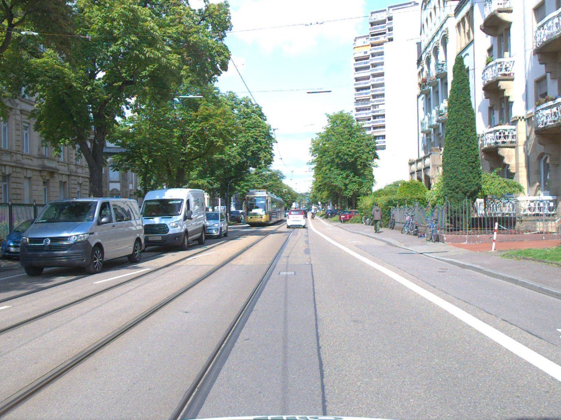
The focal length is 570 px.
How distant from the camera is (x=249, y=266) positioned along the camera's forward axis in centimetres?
1525

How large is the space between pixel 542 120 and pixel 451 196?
5.10 metres

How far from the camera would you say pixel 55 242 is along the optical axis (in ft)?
45.8

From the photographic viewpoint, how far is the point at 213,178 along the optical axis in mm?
62540

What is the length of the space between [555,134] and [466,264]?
13.3m

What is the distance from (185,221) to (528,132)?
1877cm

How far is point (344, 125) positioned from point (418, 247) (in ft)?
179

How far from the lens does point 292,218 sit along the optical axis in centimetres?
4679

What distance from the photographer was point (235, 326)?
750cm

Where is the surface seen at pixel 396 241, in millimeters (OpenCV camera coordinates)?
(5018, 1290, 24671)

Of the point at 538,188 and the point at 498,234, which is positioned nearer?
the point at 498,234

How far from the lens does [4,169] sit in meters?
37.6

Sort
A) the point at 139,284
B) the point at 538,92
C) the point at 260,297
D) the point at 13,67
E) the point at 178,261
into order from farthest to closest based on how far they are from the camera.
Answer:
the point at 538,92, the point at 13,67, the point at 178,261, the point at 139,284, the point at 260,297

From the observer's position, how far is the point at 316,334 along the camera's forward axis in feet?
22.8

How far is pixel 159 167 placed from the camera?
143 feet

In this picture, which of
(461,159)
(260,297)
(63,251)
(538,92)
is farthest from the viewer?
(538,92)

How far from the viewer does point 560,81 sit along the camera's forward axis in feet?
83.1

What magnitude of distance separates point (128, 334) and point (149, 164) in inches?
1211

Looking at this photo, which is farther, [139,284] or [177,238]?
[177,238]

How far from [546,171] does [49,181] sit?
117ft

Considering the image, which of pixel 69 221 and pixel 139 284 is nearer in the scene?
pixel 139 284

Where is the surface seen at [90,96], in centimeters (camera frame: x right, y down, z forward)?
(-835, -480, 2473)

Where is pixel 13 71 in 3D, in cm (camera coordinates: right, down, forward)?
(-1014, -501, 2125)
